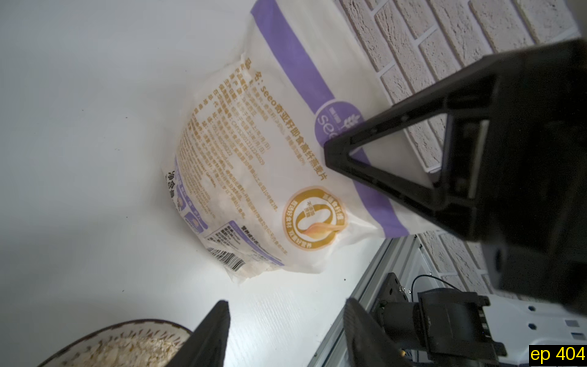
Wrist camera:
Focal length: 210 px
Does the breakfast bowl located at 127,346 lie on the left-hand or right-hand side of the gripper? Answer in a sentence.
From the hand's current position, the breakfast bowl located at 127,346 is to the left.
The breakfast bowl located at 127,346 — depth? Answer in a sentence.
The z-distance from the camera to the breakfast bowl located at 127,346 is 127 millimeters.
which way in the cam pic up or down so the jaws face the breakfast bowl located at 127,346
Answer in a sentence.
The gripper, to aim squarely at the breakfast bowl located at 127,346, must move in the image down.
